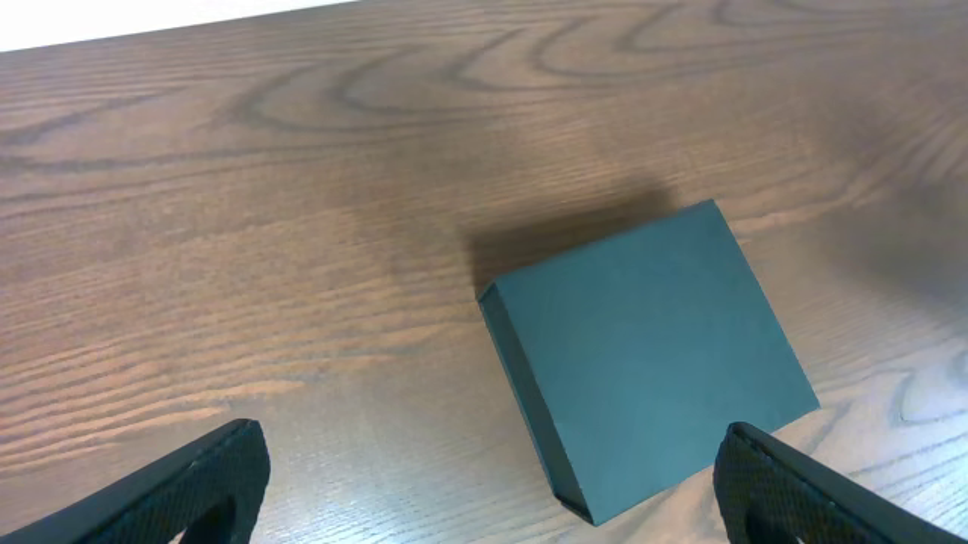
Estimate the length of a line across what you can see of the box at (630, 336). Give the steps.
True size ~ 17.9 cm
Endpoints: (584, 245), (697, 470)
Apparent size = sqrt((697 - 584)**2 + (470 - 245)**2) = 252 px
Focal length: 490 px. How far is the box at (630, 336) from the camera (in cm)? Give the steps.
Distance from the camera = focal length * true size / apparent size = 490 * 17.9 / 252 = 34.8 cm
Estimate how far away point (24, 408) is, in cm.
36.1
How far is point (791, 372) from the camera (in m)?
0.375
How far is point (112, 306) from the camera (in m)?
0.388
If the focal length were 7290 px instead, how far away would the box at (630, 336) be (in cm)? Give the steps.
Distance from the camera = focal length * true size / apparent size = 7290 * 17.9 / 252 = 517.8 cm
